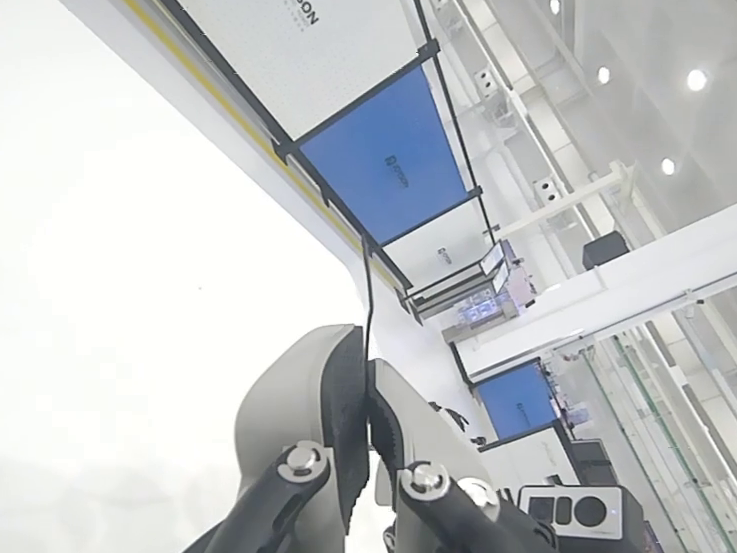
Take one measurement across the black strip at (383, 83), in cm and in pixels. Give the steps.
Physical span ≈ 69.0 cm
Edge pixels: (302, 145), (437, 43)
Span in pixels = √((437 - 302)² + (145 - 43)²) = 169 px
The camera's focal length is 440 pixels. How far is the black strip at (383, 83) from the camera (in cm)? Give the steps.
Depth = focal length × physical span / span in pixels = 440 × 69.0 / 169 = 179.6 cm
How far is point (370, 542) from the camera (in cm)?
41.9
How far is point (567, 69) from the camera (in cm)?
454.9
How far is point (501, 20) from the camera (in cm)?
468.6
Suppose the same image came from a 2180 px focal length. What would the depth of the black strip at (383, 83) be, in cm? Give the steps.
Depth = focal length × physical span / span in pixels = 2180 × 69.0 / 169 = 890.1 cm
